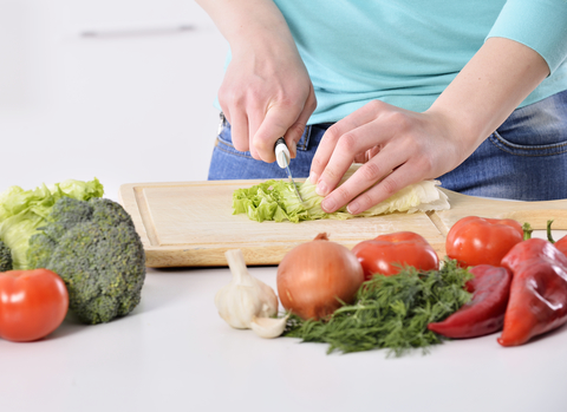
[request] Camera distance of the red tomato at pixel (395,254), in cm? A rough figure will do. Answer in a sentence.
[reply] Seen from the camera, the red tomato at pixel (395,254) lies at a depth of 84 cm.
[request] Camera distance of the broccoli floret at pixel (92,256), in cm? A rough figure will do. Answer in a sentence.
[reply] Seen from the camera, the broccoli floret at pixel (92,256) lies at a depth of 83 cm.
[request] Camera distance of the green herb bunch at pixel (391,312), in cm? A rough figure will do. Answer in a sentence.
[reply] Seen from the camera, the green herb bunch at pixel (391,312) lies at a depth of 78 cm.
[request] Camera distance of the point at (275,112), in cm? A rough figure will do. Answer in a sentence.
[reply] Seen from the camera, the point at (275,112) lies at a depth of 121 cm.
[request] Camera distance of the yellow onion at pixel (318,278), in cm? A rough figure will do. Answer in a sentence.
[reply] Seen from the camera, the yellow onion at pixel (318,278) lies at a depth of 79 cm.
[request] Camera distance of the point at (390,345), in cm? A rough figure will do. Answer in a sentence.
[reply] Seen from the camera, the point at (390,345) lies at a depth of 77 cm.
